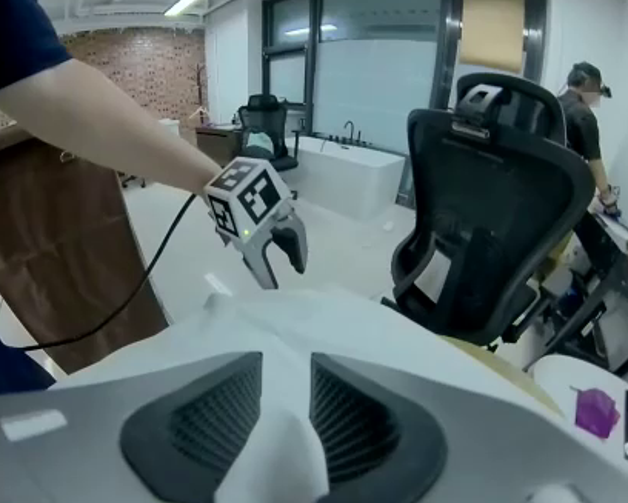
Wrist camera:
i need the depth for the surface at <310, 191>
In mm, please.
2427
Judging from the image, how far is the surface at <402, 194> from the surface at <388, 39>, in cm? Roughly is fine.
175
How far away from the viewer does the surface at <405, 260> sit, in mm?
869
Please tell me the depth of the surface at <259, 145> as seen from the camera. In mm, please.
2007
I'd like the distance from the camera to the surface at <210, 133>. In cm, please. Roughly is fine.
232
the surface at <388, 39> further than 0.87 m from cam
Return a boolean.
true
